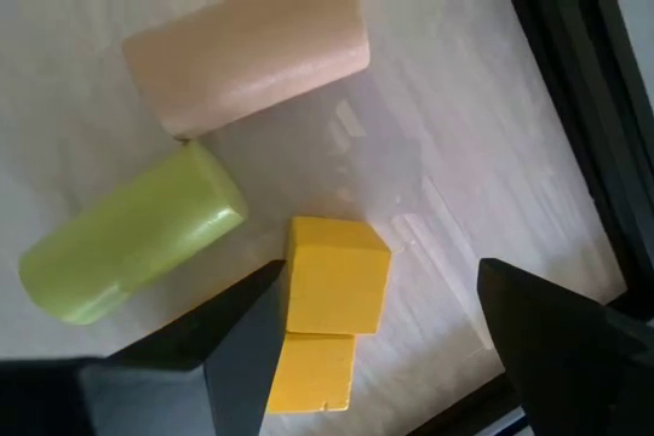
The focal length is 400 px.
Closer to the gripper's fingertips: the yellow cube at (336,275) or the tan cylinder at (244,61)?
[A] the tan cylinder
[B] the yellow cube
B

Horizontal position check: is the yellow cube at (336,275) right or left of the light green cylinder at (128,252) in the image?
[A] right
[B] left
A

To reach the tan cylinder at (244,61) in this image, which way should the light green cylinder at (128,252) go vertically?
[A] up
[B] down
A

